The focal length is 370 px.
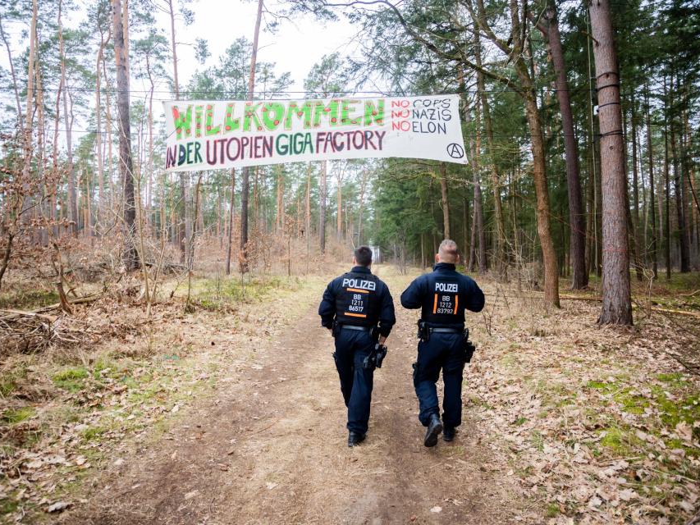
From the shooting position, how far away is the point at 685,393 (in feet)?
14.6

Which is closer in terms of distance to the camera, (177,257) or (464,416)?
(464,416)

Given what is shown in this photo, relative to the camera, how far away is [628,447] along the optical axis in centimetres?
370

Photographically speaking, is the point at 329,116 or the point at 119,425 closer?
the point at 119,425

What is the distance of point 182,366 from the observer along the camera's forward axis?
6569mm

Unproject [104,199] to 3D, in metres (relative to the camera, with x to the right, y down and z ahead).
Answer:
(-5.69, -1.46, 8.66)

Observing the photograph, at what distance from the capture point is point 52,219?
824 cm

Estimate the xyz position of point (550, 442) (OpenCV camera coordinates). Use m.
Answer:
(2.20, 1.98, 4.10)

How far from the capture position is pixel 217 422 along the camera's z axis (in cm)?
482

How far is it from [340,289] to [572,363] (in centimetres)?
418

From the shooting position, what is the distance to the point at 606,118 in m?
7.33

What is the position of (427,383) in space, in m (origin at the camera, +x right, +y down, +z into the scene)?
(0.89, 1.39, 4.28)

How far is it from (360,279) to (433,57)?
26.0 ft

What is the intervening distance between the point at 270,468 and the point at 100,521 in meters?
1.42

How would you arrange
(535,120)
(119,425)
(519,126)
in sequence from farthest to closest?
(519,126) > (535,120) > (119,425)

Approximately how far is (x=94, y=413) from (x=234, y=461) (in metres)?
2.18

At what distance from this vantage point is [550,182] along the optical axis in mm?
21630

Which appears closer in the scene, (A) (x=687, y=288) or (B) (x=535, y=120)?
(B) (x=535, y=120)

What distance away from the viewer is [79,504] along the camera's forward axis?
3201 millimetres

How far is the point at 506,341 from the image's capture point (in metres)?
7.95

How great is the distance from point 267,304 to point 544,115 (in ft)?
44.4

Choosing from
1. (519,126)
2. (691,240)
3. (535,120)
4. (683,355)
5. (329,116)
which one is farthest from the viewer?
(691,240)

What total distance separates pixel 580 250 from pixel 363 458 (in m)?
13.3
